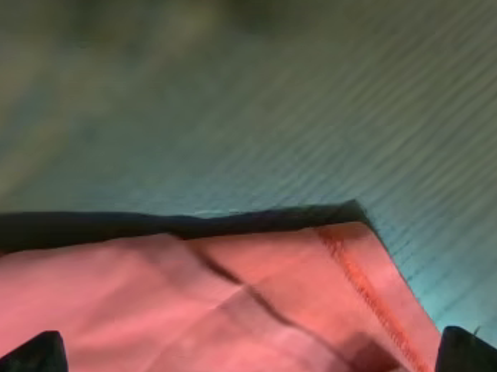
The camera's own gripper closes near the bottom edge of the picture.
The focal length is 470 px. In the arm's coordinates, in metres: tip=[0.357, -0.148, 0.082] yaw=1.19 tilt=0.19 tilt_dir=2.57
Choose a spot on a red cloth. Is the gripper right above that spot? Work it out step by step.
Red cloth: pixel (254, 341)
Going straight down, the gripper lands at: (239, 230)
Gap right in the picture ≈ 0.006 m
Gap up in the picture ≈ -0.050 m
Picture right, in the arm's axes = (cos(yaw), sin(yaw)) = (cos(1.19), sin(1.19)) = (0.372, 0.928)
Picture up, in the arm's axes = (-sin(yaw), cos(yaw)) = (-0.928, 0.372)
Move = gap right · picture right + gap up · picture up = 0.006 · (0.372, 0.928) + (-0.050) · (-0.928, 0.372) = (0.049, -0.013) m
New position = tip + move = (0.357, -0.148) + (0.049, -0.013) = (0.406, -0.161) m
Distance to move = √(0.049² + (-0.013)²) = 0.051 m
Lined up (within 0.02 m)? 0.051 ≥ 0.02, so no
